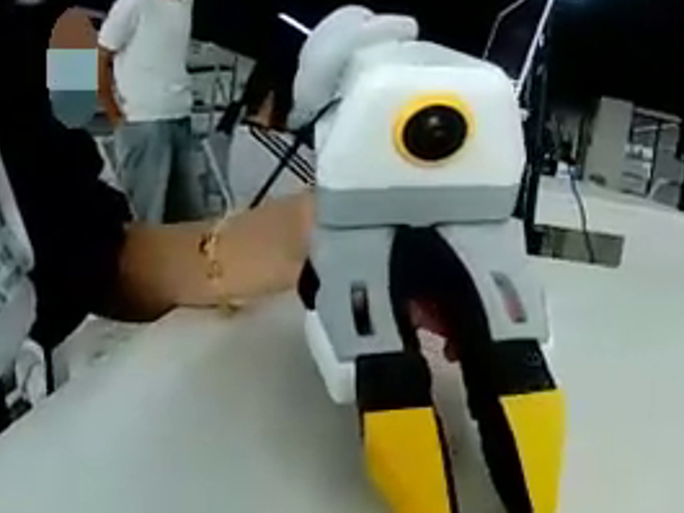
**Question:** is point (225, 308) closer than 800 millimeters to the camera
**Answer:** Yes

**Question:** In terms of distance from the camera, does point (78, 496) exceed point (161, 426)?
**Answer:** No

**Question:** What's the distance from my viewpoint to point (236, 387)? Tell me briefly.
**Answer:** The estimated depth of point (236, 387) from the camera is 267 millimeters.

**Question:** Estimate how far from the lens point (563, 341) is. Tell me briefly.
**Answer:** Looking through the camera, point (563, 341) is about 336 millimeters away.

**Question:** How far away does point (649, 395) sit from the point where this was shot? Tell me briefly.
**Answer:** The z-distance from the camera to point (649, 395) is 259 millimeters.

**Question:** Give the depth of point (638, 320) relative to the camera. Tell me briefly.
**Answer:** Point (638, 320) appears at a camera distance of 392 millimeters.

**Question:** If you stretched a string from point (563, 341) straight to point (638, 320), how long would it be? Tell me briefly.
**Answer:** Measured in 3D, the distance from point (563, 341) to point (638, 320) is 109 millimeters.

